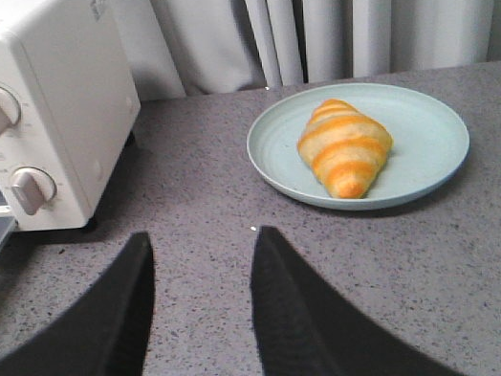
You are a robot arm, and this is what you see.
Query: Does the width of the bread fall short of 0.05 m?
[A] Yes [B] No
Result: B
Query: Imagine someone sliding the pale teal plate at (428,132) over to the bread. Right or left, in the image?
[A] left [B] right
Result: A
